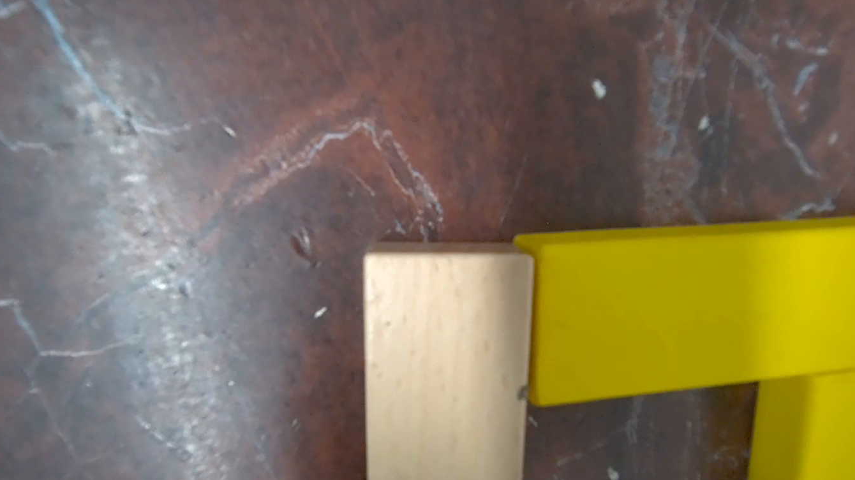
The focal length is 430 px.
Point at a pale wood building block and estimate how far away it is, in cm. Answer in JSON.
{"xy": [446, 297], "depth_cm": 7.5}
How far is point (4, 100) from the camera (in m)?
0.072
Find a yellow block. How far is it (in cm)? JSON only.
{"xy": [672, 307], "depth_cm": 8.4}
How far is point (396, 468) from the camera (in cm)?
8.0
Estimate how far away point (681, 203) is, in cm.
9.6
